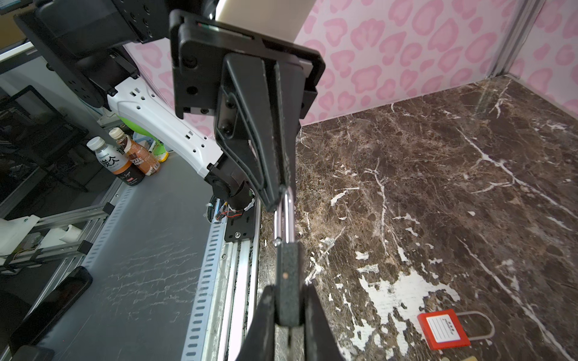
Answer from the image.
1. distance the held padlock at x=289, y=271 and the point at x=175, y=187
25.8 inches
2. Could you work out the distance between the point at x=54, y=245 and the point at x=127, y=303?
14.9 inches
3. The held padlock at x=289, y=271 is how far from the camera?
3.3 inches
